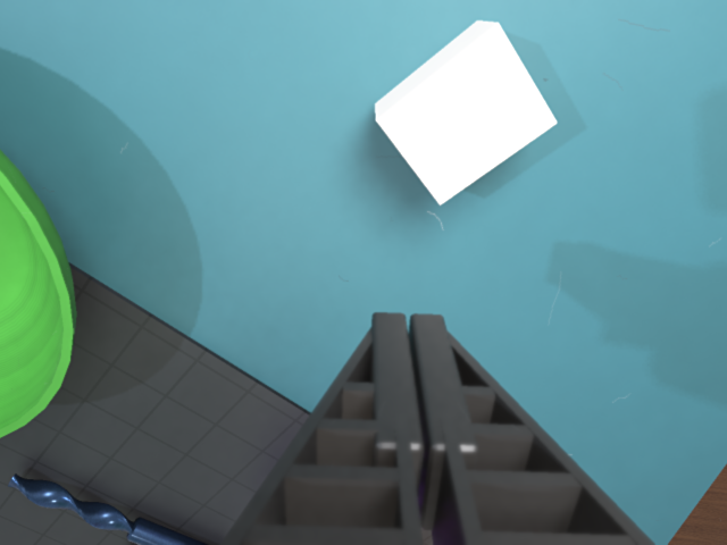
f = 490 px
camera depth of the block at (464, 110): 14 cm
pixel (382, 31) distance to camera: 15 cm
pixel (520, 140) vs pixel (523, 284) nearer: Pixel (520, 140)
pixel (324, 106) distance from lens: 16 cm
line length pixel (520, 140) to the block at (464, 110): 2 cm
